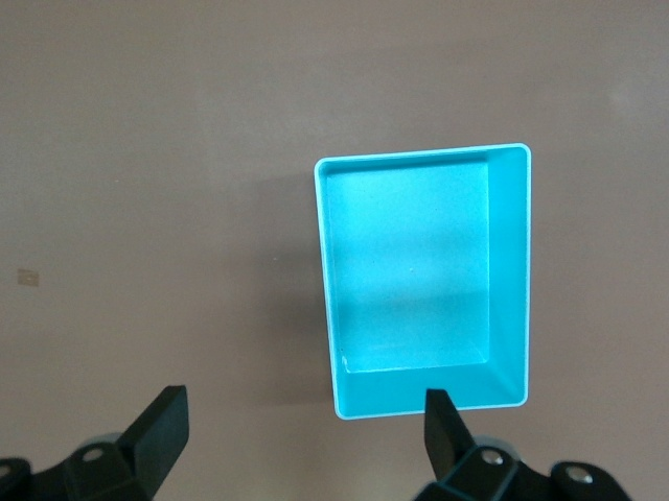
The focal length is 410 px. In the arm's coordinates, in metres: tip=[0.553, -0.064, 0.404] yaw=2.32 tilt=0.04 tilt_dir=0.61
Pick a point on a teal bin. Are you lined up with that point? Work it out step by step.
Teal bin: at (423, 229)
Going straight down, the gripper lands at: (326, 264)
Error right in the picture ≈ 0.133 m
Error up in the picture ≈ 0.030 m
Picture right, in the arm's axes = (cos(yaw), sin(yaw)) = (cos(2.32), sin(2.32)) = (-0.681, 0.732)
Picture up, in the arm's axes = (-sin(yaw), cos(yaw)) = (-0.732, -0.681)
Move = error right × picture right + error up × picture up = 0.133 × (-0.681, 0.732) + 0.030 × (-0.732, -0.681) = (-0.113, 0.077) m
Goal = tip + move = (0.553, -0.064) + (-0.113, 0.077) = (0.440, 0.013) m
Distance to move = √((-0.113)² + 0.077²) = 0.137 m
Lined up (within 0.02 m)? 0.137 ≥ 0.02, so no
